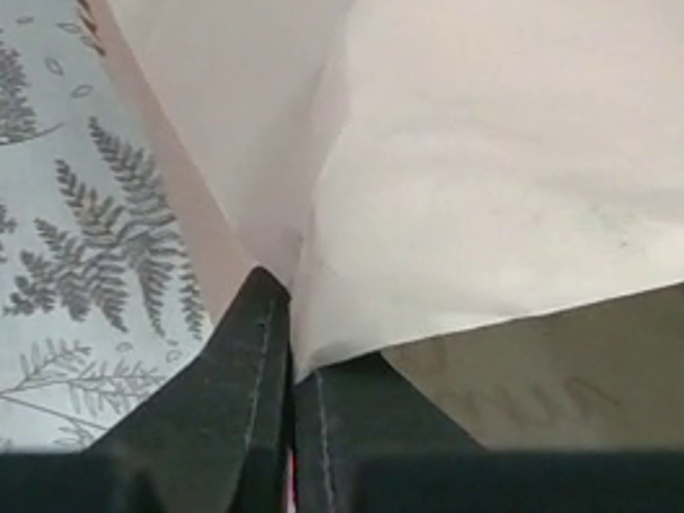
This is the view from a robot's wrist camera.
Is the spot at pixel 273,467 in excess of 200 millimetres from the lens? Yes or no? no
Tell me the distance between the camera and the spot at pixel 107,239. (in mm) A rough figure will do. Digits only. 379
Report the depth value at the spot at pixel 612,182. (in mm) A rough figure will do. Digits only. 135
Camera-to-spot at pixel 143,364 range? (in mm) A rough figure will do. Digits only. 386
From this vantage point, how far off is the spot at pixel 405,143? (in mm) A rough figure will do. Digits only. 130
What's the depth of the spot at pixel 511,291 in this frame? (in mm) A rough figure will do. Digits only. 125
